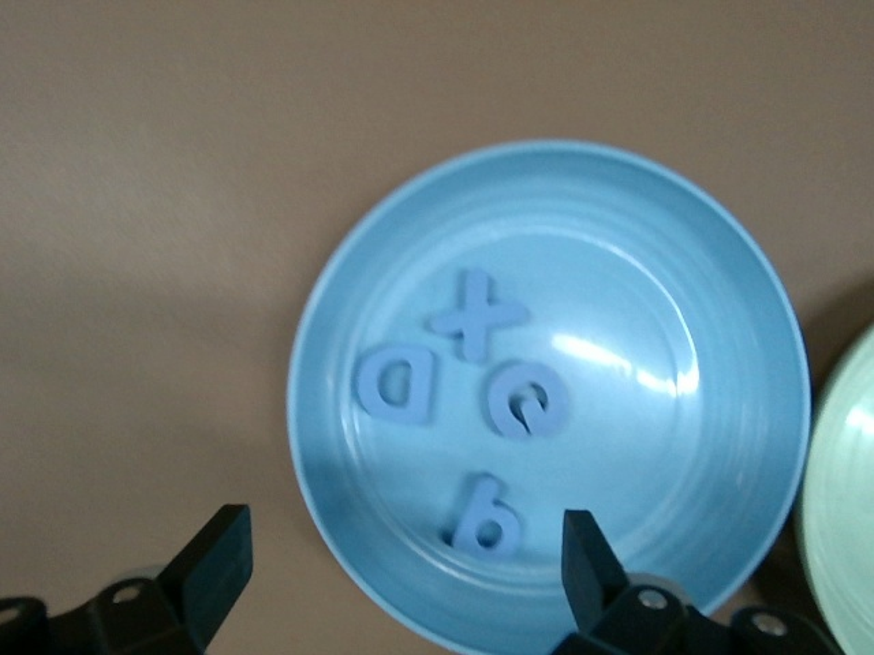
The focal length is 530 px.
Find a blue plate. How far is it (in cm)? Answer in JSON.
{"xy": [683, 450], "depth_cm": 21.8}
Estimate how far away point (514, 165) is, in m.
0.200
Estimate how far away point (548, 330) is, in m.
0.216
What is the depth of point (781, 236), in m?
0.227
